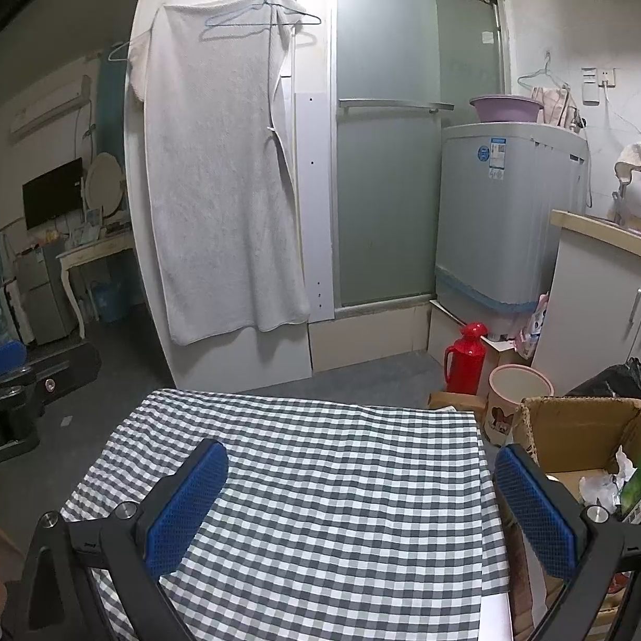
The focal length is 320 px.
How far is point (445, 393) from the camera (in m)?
0.913
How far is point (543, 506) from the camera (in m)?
0.074
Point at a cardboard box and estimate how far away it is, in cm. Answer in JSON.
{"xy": [577, 423], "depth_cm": 34.9}
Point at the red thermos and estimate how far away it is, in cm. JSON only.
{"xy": [465, 360], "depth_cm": 105.8}
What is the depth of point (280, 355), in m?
1.304
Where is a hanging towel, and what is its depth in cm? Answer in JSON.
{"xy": [222, 177], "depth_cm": 86.6}
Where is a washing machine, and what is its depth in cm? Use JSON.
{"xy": [509, 219], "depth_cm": 87.7}
